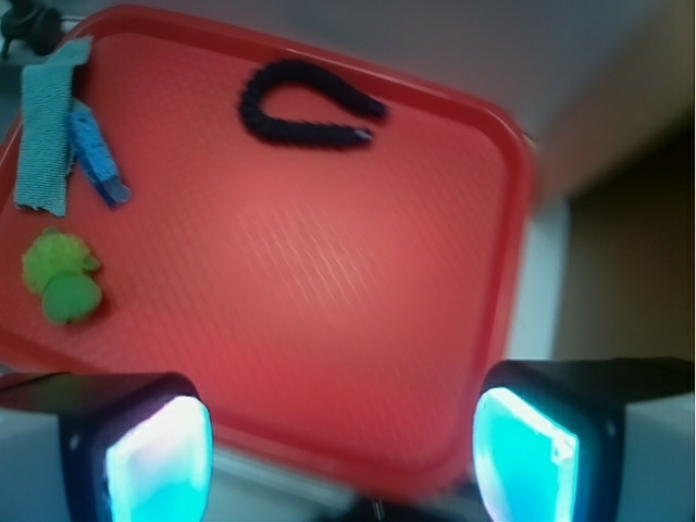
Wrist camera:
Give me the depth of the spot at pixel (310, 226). 268 millimeters.
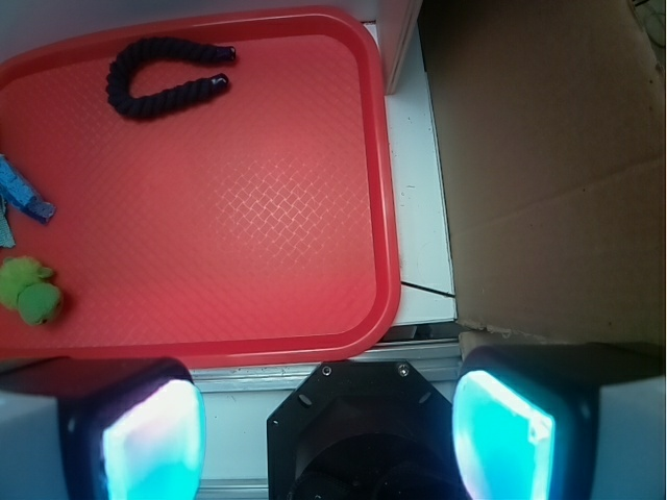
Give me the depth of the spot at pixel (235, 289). 285 millimeters.
